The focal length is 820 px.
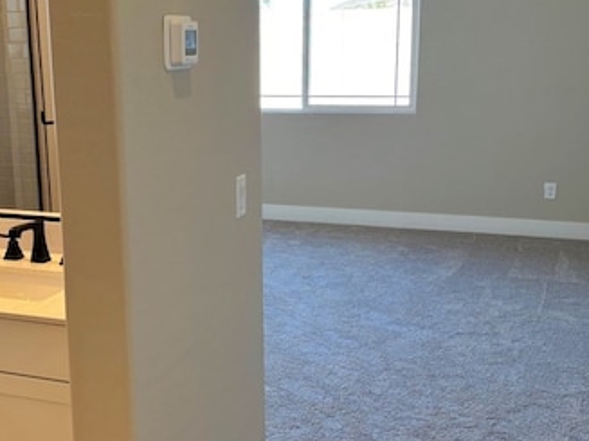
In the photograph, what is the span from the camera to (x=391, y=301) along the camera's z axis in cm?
464

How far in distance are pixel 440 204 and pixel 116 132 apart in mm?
4959

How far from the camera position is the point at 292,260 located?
5.42m

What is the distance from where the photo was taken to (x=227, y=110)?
2.00 metres

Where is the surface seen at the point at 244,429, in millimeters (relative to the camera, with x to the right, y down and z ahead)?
(-143, 583, 2283)

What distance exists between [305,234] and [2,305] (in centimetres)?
426

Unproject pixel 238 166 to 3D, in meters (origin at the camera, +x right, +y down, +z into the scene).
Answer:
(-0.15, -0.14, 2.11)

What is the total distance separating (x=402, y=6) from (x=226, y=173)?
4410 mm

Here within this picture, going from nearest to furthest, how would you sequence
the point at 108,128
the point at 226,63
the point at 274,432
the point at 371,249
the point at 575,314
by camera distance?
the point at 108,128 → the point at 226,63 → the point at 274,432 → the point at 575,314 → the point at 371,249

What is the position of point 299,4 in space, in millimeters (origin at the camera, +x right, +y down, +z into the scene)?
(33, -1652, 6306)

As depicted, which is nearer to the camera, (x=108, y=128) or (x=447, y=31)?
(x=108, y=128)

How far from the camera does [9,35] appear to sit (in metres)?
2.53

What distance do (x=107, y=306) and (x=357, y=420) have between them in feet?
6.16

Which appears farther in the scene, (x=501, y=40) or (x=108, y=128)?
(x=501, y=40)

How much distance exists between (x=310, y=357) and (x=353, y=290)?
3.37 ft

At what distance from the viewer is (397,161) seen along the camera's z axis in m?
6.25

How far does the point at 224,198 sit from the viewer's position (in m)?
2.03

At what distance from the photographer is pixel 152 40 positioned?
61.8 inches

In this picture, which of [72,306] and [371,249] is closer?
[72,306]

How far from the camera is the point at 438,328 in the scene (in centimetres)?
424

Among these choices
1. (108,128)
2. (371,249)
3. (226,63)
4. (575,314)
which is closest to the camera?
(108,128)

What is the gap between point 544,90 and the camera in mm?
5861

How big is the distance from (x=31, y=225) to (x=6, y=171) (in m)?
0.33
